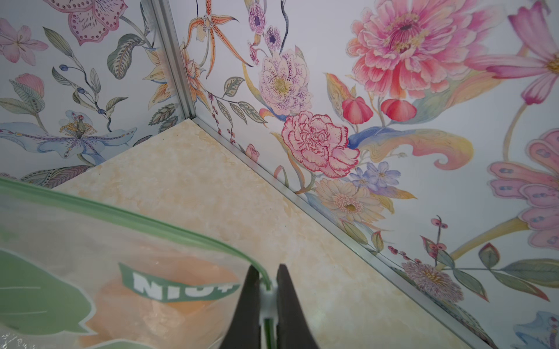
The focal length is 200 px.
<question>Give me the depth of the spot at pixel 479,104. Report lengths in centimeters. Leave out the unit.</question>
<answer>19.8</answer>
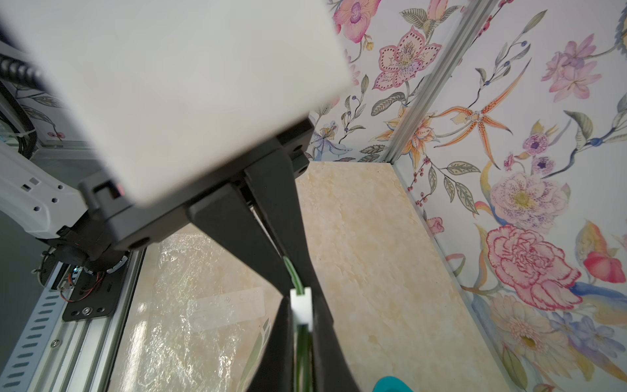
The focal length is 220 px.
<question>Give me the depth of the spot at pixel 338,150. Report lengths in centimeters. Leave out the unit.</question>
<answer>75.0</answer>
